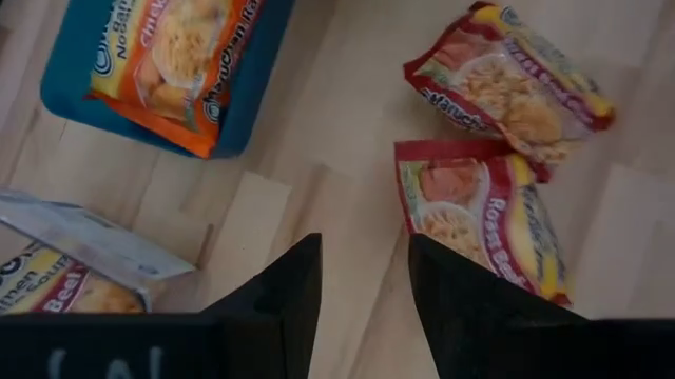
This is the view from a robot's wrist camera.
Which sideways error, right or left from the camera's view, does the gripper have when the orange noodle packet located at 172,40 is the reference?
Right
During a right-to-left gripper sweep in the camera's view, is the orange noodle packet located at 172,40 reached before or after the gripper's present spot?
After
